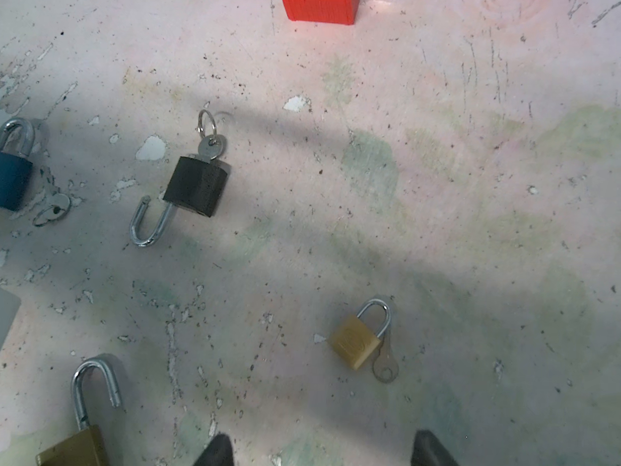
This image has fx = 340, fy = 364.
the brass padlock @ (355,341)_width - 0.8in
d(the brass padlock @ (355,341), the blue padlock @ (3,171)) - 10.2in
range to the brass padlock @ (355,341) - 6.8in
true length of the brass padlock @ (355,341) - 1.4in
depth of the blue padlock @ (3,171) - 9.1in
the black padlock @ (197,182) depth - 8.0in
